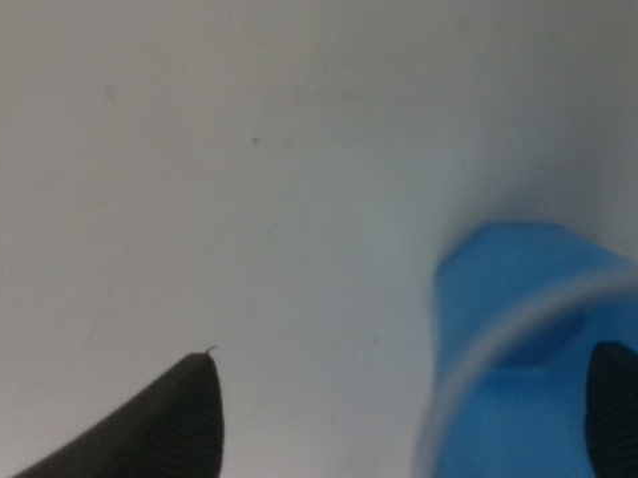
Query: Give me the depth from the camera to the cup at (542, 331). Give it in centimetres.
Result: 17.9cm
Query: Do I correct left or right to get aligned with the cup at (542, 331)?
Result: Right
